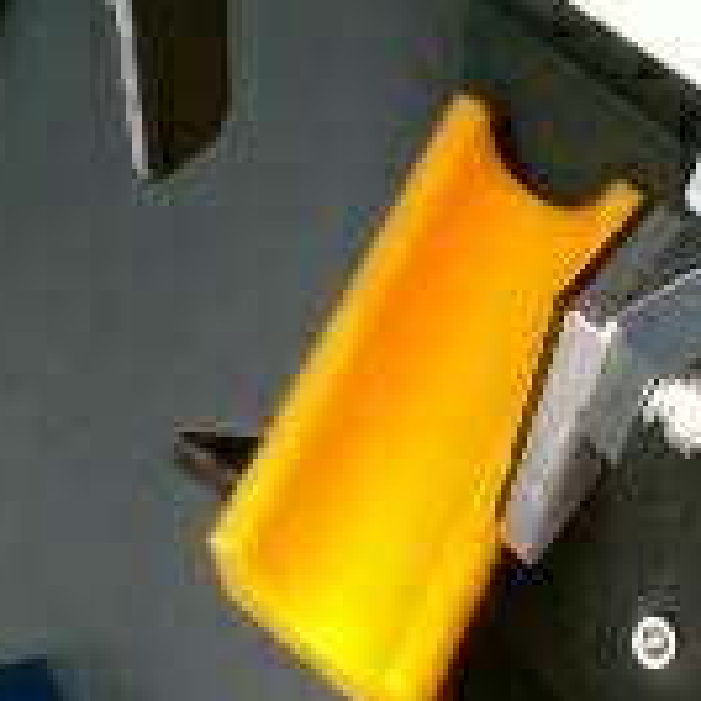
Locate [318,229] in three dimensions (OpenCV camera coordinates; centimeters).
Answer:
(-1.0, -2.8, 26.4)

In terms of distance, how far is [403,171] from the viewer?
251 millimetres

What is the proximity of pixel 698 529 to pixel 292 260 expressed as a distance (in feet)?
0.437

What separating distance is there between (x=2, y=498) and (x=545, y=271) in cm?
23.7

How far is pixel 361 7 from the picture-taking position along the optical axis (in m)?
0.262

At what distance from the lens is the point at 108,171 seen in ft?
1.017

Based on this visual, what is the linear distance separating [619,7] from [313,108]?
19.5 centimetres

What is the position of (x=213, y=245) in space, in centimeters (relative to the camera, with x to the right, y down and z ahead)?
(-4.7, -2.7, 28.4)

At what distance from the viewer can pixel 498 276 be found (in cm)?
19.9

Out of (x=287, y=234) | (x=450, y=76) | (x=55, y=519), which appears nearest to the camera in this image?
(x=450, y=76)

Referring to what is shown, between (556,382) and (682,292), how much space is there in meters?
0.020

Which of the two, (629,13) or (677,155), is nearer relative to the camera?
(629,13)

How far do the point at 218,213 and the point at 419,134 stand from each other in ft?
0.243

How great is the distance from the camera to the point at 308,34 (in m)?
0.271

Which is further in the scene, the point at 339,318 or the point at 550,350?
the point at 339,318

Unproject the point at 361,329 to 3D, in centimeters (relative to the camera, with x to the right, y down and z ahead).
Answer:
(0.2, -0.3, 17.9)

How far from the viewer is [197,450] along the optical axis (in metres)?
0.191

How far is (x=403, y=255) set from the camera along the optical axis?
7.33 inches

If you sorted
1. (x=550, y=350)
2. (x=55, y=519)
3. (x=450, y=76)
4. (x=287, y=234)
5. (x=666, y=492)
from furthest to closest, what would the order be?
(x=55, y=519), (x=287, y=234), (x=450, y=76), (x=666, y=492), (x=550, y=350)

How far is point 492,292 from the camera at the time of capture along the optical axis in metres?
0.198

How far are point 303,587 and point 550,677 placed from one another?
0.267 feet

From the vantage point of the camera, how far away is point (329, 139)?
264mm

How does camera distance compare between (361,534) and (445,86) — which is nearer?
(361,534)
